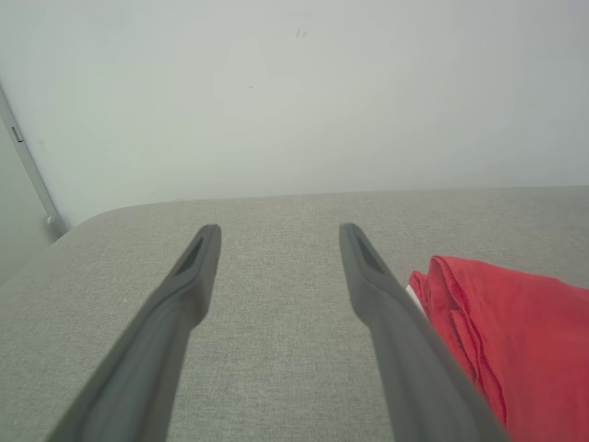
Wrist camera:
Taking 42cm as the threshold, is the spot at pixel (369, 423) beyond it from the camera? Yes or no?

No.

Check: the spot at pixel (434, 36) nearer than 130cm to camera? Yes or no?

Yes.

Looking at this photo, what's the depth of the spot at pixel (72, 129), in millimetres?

The estimated depth of the spot at pixel (72, 129) from the camera is 678mm.

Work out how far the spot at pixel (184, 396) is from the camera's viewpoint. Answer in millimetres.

The spot at pixel (184, 396) sits 215mm from the camera.

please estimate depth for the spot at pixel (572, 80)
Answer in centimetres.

The spot at pixel (572, 80) lies at roughly 59cm from the camera.

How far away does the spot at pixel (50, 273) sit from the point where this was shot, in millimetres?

Along the camera's viewing axis, the spot at pixel (50, 273) is 362mm out.

